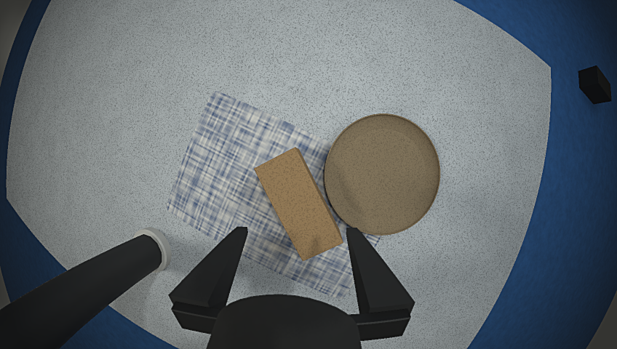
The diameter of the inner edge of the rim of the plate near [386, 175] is 188 mm.
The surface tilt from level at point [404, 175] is 0 degrees.
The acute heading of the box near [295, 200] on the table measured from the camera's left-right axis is 63 degrees.
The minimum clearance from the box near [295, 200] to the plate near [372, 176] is 7 mm.
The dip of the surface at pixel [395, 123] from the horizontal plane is 23 degrees.
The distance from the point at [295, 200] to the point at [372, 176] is 133 mm.
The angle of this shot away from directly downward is 4 degrees.
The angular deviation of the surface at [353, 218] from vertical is 66 degrees.
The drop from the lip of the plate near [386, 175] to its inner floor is 11 mm.
